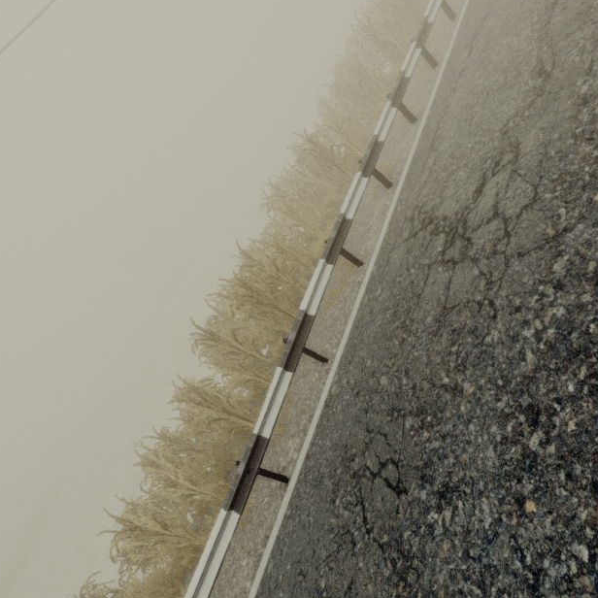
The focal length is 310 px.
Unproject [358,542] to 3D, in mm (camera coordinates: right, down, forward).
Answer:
(589, 2408, 3101)

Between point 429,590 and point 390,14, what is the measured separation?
13.4 metres

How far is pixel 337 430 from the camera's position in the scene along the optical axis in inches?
164

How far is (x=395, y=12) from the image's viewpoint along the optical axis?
9.58 m

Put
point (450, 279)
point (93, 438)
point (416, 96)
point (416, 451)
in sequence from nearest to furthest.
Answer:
point (416, 451), point (450, 279), point (416, 96), point (93, 438)

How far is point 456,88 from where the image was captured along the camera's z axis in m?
6.08

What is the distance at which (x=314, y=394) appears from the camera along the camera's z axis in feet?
17.4

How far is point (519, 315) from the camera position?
286 centimetres

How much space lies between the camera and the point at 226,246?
30908 millimetres

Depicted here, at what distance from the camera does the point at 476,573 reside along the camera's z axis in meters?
2.23

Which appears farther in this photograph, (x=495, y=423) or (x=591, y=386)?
(x=495, y=423)

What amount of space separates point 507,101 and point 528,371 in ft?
13.6

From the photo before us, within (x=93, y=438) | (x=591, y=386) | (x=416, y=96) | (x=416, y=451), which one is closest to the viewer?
(x=591, y=386)

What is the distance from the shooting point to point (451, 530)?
2.48 meters

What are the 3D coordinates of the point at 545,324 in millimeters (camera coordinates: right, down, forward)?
(2079, 216, 2650)

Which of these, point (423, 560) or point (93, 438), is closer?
point (423, 560)

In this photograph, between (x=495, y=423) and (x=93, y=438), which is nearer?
(x=495, y=423)

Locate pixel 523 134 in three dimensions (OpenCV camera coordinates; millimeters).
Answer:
(2834, -2080, 3937)

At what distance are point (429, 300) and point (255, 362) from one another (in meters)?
4.45

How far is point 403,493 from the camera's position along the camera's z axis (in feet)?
9.70

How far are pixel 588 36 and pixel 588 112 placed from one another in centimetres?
145
